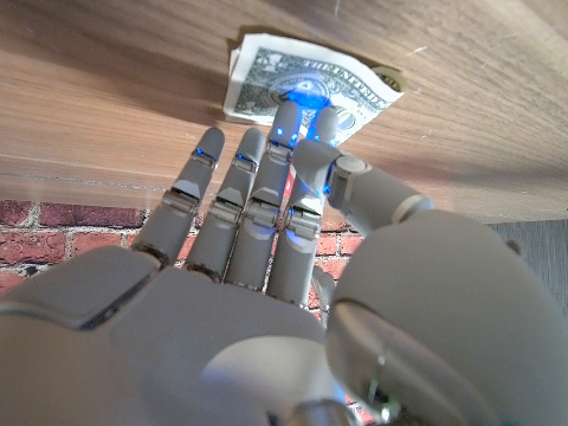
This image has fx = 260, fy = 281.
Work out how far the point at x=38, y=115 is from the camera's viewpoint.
15 cm
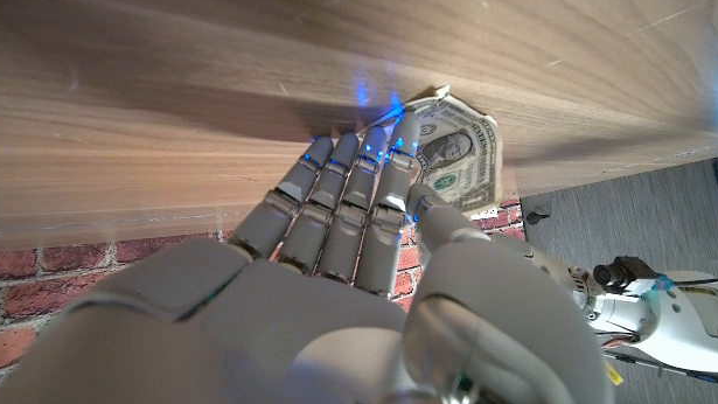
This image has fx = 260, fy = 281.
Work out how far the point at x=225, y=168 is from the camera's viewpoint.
20 cm
